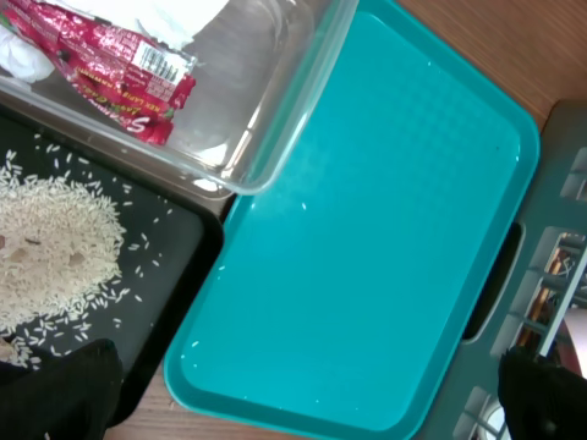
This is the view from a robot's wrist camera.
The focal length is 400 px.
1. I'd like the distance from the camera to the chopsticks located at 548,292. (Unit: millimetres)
398
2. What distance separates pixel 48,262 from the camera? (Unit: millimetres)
310
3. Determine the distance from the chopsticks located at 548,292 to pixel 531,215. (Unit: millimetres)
91
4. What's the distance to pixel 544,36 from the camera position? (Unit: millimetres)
452
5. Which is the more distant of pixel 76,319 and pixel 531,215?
pixel 531,215
